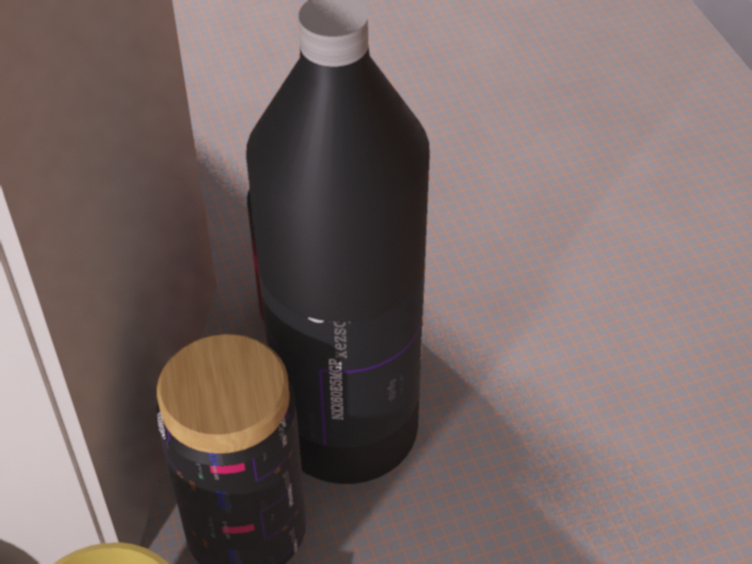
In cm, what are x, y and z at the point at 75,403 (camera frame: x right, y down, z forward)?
(-13.9, 5.6, 56.8)

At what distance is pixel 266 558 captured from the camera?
675 mm

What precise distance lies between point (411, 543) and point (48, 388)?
25.0 cm

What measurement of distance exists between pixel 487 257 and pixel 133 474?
0.983 ft

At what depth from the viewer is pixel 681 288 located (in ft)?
2.732

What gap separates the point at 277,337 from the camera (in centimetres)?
65.2

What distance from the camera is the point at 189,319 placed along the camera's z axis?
0.768 meters

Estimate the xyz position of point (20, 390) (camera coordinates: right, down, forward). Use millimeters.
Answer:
(-161, 49, 555)

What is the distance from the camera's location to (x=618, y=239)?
86.2cm

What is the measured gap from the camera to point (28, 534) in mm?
663

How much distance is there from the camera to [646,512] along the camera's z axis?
0.720 m

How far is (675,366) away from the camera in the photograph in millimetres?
790

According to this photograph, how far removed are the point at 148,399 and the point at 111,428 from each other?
6.5cm

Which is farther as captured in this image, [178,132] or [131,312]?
[178,132]

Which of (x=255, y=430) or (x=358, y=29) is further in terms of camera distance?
(x=255, y=430)

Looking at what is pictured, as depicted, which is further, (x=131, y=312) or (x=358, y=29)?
(x=131, y=312)

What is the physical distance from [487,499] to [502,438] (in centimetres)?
4.5
